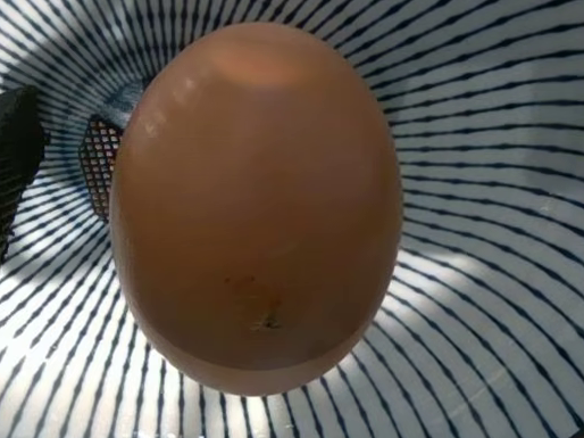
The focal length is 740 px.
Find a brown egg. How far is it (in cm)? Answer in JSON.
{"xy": [256, 173], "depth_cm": 9.6}
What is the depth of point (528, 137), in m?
0.128
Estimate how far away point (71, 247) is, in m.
0.146
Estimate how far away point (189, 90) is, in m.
0.097
